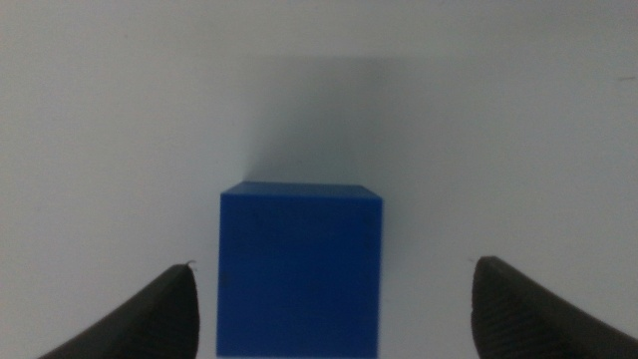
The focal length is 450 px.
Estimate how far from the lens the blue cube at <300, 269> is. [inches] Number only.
5.8

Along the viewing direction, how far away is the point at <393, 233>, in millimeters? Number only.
190

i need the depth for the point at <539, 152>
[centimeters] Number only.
19.1

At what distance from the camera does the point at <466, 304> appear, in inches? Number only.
7.7

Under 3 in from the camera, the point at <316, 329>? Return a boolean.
false

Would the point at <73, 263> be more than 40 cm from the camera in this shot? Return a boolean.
false

